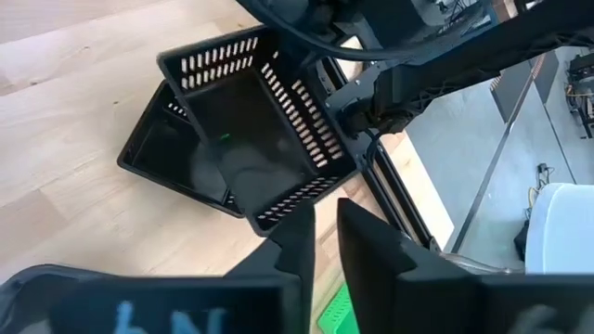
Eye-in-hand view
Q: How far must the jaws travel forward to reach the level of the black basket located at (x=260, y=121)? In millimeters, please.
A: 224 millimeters
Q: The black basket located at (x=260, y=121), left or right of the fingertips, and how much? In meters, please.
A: left by 0.051 meters
